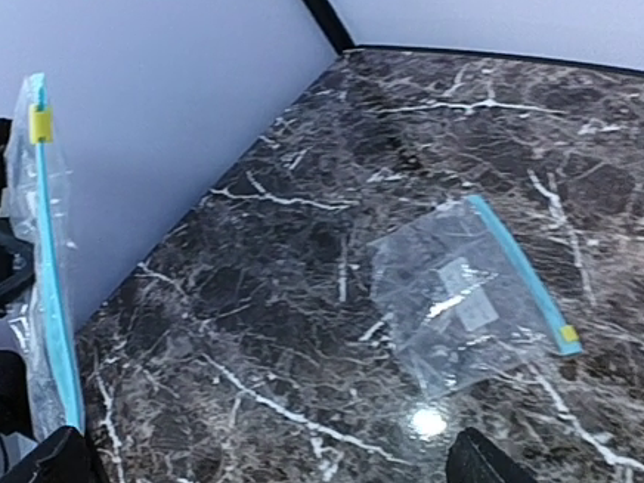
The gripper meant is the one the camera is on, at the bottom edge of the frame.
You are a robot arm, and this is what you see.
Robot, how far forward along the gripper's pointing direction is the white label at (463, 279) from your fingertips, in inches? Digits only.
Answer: 11.5
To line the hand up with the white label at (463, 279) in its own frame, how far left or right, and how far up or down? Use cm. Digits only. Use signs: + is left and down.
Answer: -17.2, 15.7
